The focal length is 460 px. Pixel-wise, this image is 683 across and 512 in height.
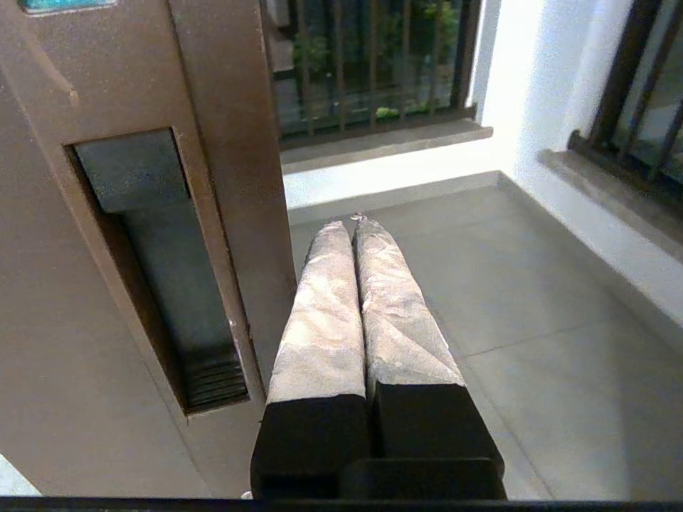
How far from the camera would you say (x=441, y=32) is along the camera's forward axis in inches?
76.46

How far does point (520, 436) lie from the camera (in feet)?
4.162

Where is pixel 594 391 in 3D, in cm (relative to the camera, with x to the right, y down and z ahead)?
(72.1, 38.9, 136.0)

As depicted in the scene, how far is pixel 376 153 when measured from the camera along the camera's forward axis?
1991 millimetres

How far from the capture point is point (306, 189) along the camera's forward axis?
6.536ft

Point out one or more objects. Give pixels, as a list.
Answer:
- recessed handle [166, 271]

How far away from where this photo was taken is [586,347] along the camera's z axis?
147.3 centimetres

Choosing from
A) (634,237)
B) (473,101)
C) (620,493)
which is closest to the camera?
(620,493)

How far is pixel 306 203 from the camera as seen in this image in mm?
2005

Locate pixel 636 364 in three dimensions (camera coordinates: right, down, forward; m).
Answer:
(0.875, 0.324, 1.422)

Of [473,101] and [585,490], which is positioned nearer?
[585,490]

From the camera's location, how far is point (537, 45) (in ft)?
5.821

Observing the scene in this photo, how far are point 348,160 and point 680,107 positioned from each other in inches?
44.06

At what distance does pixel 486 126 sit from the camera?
2.112 meters

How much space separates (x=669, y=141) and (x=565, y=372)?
0.796 m

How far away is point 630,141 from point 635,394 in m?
0.849

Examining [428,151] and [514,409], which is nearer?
[514,409]

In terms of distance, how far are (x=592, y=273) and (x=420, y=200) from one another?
724 mm
